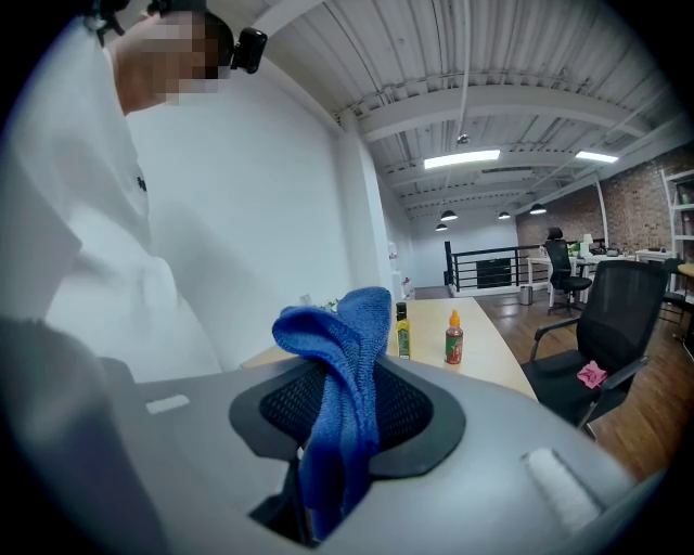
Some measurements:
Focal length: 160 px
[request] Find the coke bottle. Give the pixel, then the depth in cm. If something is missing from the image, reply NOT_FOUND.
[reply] NOT_FOUND
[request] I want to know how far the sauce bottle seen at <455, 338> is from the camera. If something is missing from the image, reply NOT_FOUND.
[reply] 42 centimetres
